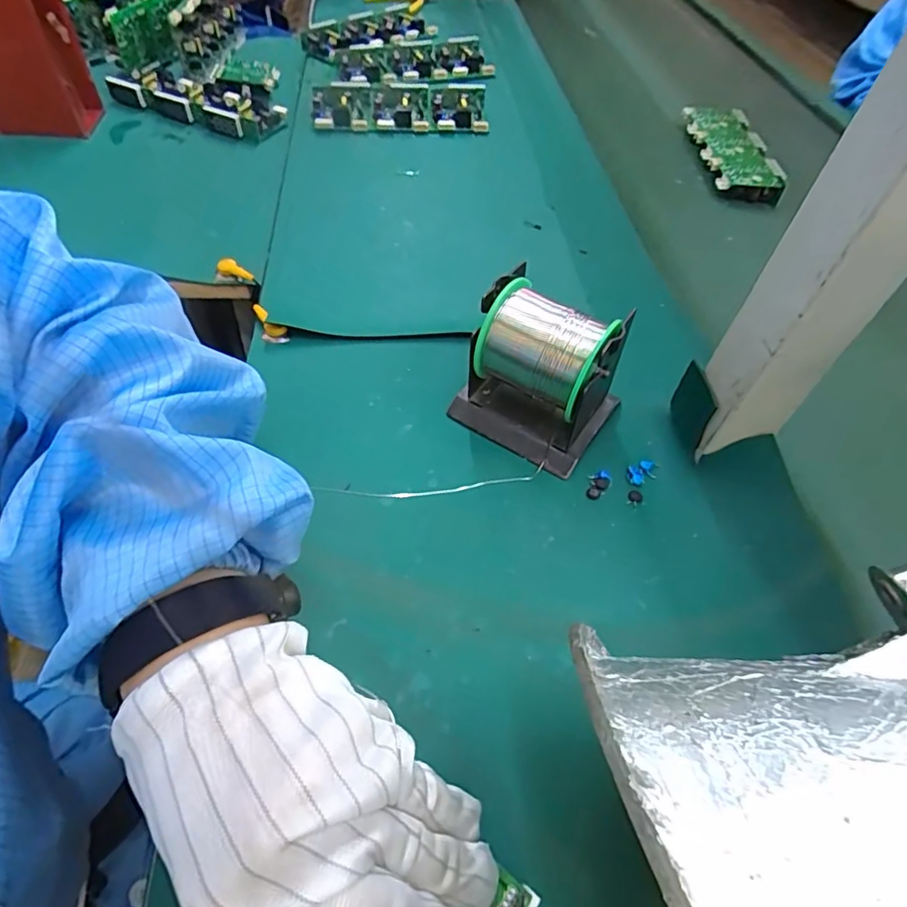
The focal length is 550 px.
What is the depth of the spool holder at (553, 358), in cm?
35.1
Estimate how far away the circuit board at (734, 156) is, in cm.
61.3
